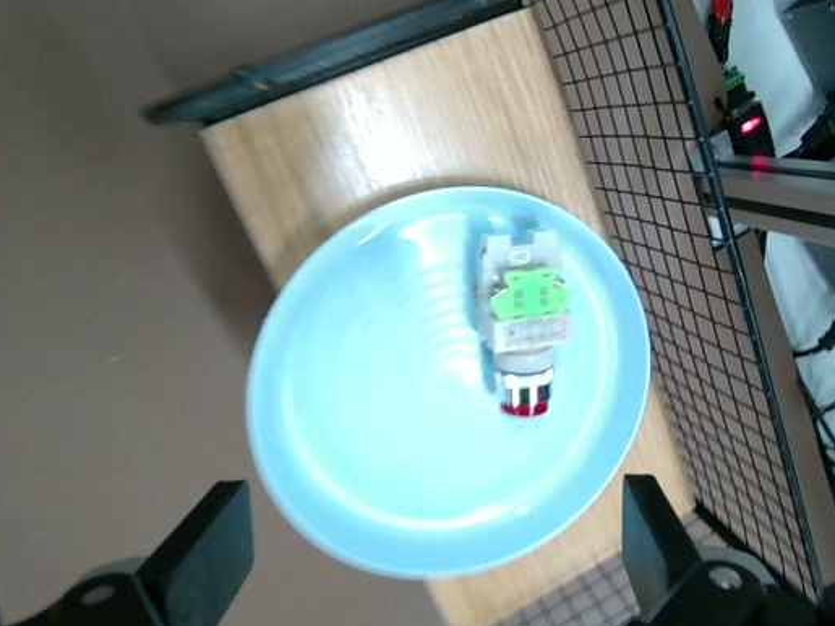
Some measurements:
Does the plate at <394, 461> surpass 10 cm in width? yes
